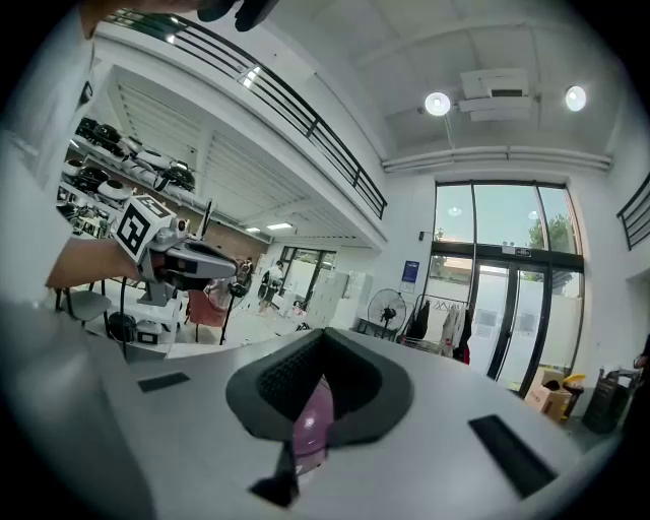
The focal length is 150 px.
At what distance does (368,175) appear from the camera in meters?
3.184

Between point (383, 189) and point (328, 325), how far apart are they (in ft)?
13.022

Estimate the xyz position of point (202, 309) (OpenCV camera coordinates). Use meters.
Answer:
(-1.880, 0.819, 1.911)

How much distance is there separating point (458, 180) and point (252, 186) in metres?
5.048

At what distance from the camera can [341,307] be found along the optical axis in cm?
332.7

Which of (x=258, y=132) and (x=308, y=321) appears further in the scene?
(x=308, y=321)

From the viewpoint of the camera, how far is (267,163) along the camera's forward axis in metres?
1.739

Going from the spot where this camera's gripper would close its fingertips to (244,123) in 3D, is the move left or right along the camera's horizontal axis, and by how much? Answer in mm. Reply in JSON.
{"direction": "left", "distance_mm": 878}

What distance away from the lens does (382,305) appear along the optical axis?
3.090 m

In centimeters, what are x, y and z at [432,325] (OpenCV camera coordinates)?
(206.7, 135.7, 248.6)

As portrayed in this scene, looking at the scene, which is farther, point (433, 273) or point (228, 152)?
point (433, 273)

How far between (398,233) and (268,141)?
325.4 centimetres

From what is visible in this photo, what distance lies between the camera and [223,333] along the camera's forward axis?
5.823 ft

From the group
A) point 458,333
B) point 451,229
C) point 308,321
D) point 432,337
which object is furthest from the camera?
point 308,321

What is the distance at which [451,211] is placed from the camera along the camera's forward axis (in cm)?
297.3

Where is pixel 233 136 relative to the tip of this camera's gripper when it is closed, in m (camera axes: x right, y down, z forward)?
(-1.037, -1.399, 1.210)

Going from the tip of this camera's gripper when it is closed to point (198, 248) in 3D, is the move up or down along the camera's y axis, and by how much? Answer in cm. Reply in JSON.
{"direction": "up", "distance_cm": 6.6}

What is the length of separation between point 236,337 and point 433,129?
264.59 inches

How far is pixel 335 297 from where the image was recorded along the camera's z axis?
3.564 m

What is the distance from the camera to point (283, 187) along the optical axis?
272.2 cm

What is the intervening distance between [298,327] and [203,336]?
2.160m

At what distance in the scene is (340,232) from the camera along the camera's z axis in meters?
4.207

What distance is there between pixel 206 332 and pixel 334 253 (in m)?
3.997

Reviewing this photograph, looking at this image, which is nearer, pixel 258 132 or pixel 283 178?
pixel 258 132

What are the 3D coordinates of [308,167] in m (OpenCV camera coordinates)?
(-0.234, -1.194, 1.892)

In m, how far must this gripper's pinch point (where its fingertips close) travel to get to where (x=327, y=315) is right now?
3.685

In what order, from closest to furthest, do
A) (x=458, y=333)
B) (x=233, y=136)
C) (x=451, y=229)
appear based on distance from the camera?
(x=233, y=136) < (x=458, y=333) < (x=451, y=229)
